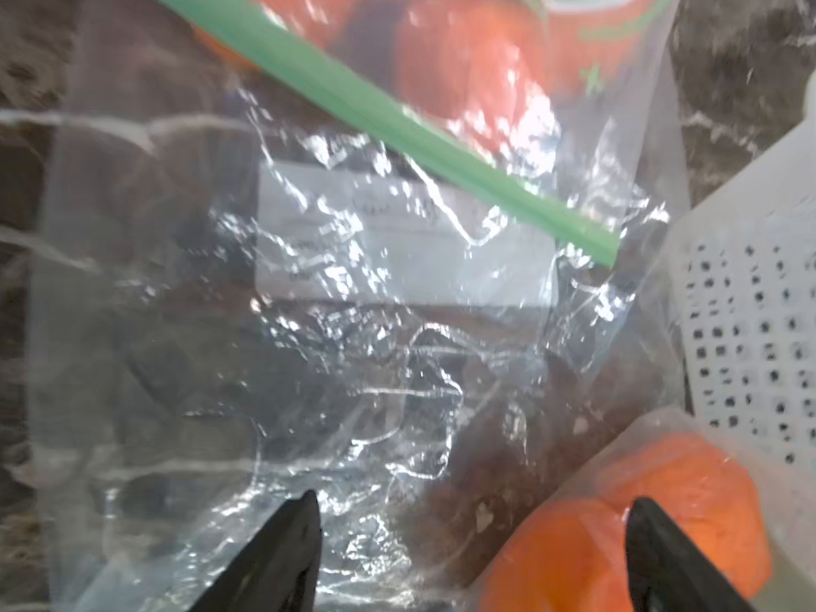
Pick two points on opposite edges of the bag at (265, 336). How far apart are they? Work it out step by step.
Physical size ≈ 27.0 cm
Opposite edges: (31, 297), (662, 404)
Size in the image = √((662 − 31)² + (404 − 297)²) = 640 px
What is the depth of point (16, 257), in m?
0.137
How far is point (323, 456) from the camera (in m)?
0.165
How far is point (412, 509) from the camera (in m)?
0.176
